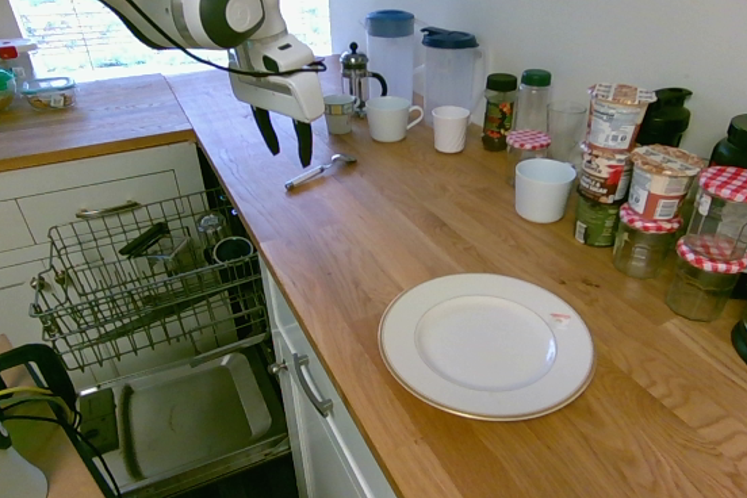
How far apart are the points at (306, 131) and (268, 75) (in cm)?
10.6
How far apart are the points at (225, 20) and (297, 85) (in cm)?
13.8
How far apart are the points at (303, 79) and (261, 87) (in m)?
0.106
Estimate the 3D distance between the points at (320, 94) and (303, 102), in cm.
3.3
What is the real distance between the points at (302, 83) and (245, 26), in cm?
11.5
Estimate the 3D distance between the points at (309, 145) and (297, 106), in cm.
8.8
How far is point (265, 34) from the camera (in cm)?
78.4
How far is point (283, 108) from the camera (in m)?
0.859
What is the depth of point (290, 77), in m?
0.791
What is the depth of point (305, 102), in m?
0.808
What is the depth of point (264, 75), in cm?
83.0
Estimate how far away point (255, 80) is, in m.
0.874
